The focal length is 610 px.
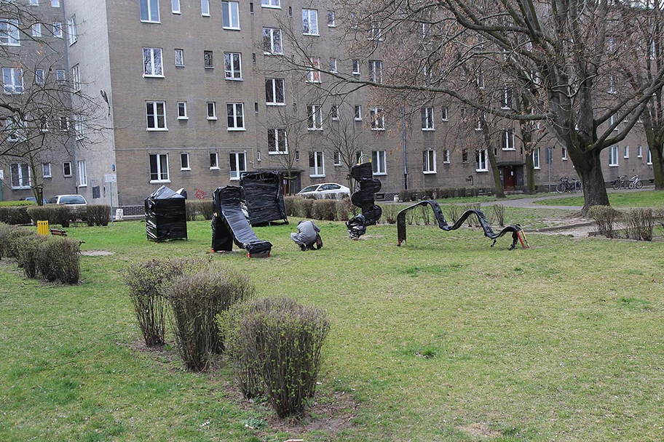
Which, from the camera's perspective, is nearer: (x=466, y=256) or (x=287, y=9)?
(x=466, y=256)

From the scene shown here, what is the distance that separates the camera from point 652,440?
420 cm

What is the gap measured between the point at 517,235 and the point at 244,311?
10.9 meters

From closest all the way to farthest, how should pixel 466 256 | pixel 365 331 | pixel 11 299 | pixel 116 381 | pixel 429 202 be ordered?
pixel 116 381, pixel 365 331, pixel 11 299, pixel 466 256, pixel 429 202

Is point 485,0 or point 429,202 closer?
point 429,202

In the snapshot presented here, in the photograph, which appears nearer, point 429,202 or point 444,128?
point 429,202

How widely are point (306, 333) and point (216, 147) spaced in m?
37.2

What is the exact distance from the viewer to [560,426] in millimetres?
4496

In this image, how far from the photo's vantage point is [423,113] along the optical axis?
49469 millimetres

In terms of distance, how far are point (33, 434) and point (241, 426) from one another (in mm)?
1571

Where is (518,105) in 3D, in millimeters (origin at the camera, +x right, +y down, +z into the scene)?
(9417, -5819, 30719)

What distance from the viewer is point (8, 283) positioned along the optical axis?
11.2 meters

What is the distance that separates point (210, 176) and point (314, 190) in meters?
7.04

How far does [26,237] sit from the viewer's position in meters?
12.5

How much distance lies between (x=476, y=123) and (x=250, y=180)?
10139mm

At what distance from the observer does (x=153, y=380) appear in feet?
19.1

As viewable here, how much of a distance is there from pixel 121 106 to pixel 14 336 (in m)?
32.5

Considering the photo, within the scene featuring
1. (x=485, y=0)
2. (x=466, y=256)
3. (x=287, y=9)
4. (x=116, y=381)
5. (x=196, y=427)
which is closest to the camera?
(x=196, y=427)

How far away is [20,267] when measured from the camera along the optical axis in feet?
41.9

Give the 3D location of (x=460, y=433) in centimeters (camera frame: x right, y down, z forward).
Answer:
(94, 155, 444)

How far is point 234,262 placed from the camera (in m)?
13.8

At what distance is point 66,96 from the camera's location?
51.6 ft

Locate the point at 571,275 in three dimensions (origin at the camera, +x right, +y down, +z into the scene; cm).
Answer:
(416, 96, 1059)
